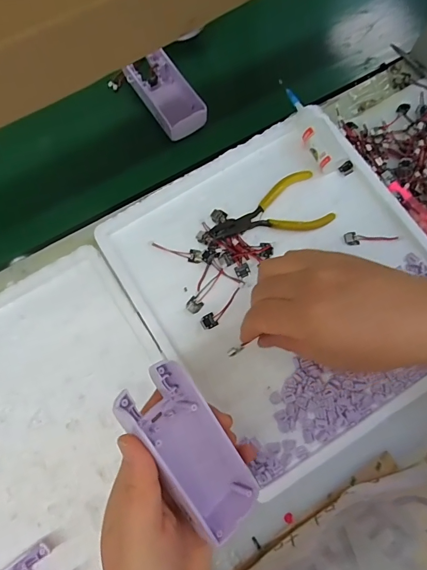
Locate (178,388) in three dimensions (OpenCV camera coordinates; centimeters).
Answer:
(-2.2, 6.5, 24.0)

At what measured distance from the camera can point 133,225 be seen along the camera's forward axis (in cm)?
35.7

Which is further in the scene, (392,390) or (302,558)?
(392,390)

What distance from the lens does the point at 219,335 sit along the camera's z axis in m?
0.338

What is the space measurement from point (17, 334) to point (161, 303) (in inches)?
5.03

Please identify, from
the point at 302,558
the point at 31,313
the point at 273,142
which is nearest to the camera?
the point at 302,558

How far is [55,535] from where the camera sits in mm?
289

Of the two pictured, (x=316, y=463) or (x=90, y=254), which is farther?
(x=90, y=254)

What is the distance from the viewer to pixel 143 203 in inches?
14.32

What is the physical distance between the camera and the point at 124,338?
32.9 cm

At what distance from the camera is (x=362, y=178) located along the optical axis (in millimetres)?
375

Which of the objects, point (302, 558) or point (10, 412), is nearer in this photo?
point (302, 558)

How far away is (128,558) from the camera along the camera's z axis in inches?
7.66

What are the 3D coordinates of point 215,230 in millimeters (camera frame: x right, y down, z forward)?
(1, -49, 357)

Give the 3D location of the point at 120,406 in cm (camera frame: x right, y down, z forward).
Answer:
(-5.2, 6.7, 21.0)

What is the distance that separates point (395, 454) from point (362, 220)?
20.8 centimetres

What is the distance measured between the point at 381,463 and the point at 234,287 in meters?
0.195

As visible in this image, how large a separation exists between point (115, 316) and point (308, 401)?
178mm

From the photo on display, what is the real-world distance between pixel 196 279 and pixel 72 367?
0.432 feet

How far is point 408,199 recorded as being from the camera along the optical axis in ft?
1.214

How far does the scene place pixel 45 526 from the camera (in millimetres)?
291

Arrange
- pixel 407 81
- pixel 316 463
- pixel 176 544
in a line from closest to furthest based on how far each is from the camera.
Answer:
pixel 176 544
pixel 316 463
pixel 407 81

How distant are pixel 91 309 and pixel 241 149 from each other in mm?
206
